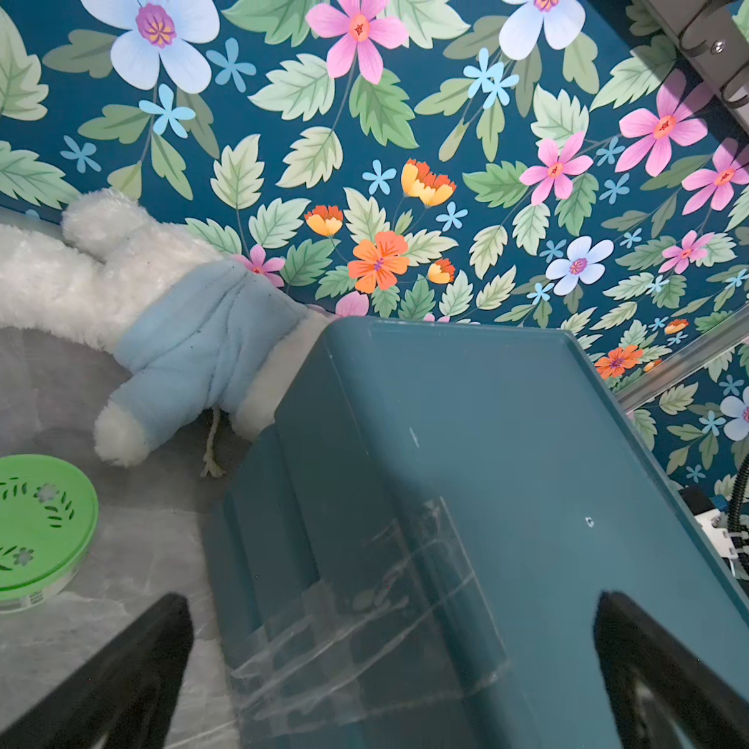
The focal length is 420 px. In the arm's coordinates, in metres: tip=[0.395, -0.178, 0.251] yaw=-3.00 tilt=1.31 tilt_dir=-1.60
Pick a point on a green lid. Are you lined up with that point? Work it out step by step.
Green lid: at (11, 518)
Spot straight below the gripper: (369, 632)
Gap right in the image ≈ -0.119 m
Gap up in the image ≈ 0.071 m
Image right, in the arm's axes = (cos(yaw), sin(yaw)) = (cos(-3.00), sin(-3.00)) = (-0.990, -0.141)
Image up, in the arm's axes = (-sin(yaw), cos(yaw)) = (0.141, -0.990)
Move = gap right × image right + gap up × image up = -0.119 × (-0.990, -0.141) + 0.071 × (0.141, -0.990) = (0.128, -0.054) m
New position = tip + move = (0.395, -0.178) + (0.128, -0.054) = (0.523, -0.232) m
Distance to move = √(0.128² + (-0.054)²) = 0.139 m
Lined up (within 0.02 m)? 0.139 ≥ 0.02, so no
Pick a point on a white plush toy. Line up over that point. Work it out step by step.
White plush toy: at (140, 292)
Spot straight below the gripper: (369, 632)
Gap right in the image ≈ -0.121 m
Gap up in the image ≈ 0.212 m
Image right, in the arm's axes = (cos(yaw), sin(yaw)) = (cos(-3.00), sin(-3.00)) = (-0.990, -0.141)
Image up, in the arm's axes = (-sin(yaw), cos(yaw)) = (0.141, -0.990)
Move = gap right × image right + gap up × image up = -0.121 × (-0.990, -0.141) + 0.212 × (0.141, -0.990) = (0.150, -0.193) m
New position = tip + move = (0.395, -0.178) + (0.150, -0.193) = (0.545, -0.371) m
Distance to move = √(0.150² + (-0.193)²) = 0.244 m
Lined up to begin with (within 0.02 m)? 0.244 ≥ 0.02, so no
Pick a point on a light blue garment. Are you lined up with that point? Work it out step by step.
Light blue garment: at (194, 349)
Spot straight below the gripper: (369, 632)
Gap right in the image ≈ -0.076 m
Gap up in the image ≈ 0.189 m
Image right, in the arm's axes = (cos(yaw), sin(yaw)) = (cos(-3.00), sin(-3.00)) = (-0.990, -0.141)
Image up, in the arm's axes = (-sin(yaw), cos(yaw)) = (0.141, -0.990)
Move = gap right × image right + gap up × image up = -0.076 × (-0.990, -0.141) + 0.189 × (0.141, -0.990) = (0.102, -0.176) m
New position = tip + move = (0.395, -0.178) + (0.102, -0.176) = (0.497, -0.354) m
Distance to move = √(0.102² + (-0.176)²) = 0.203 m
Lined up (within 0.02 m)? 0.203 ≥ 0.02, so no
